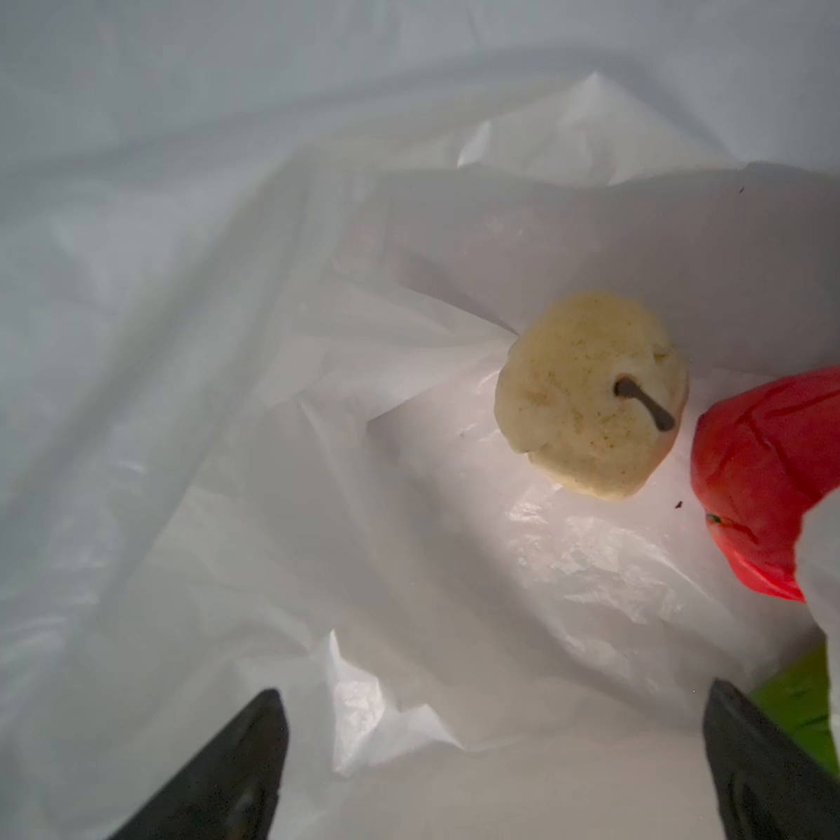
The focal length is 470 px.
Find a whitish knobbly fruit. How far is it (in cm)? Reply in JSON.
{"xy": [591, 389], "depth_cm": 14.3}
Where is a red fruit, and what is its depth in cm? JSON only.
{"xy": [796, 435], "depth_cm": 13.9}
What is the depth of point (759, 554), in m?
0.141
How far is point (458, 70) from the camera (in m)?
0.236
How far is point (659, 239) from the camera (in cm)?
20.4
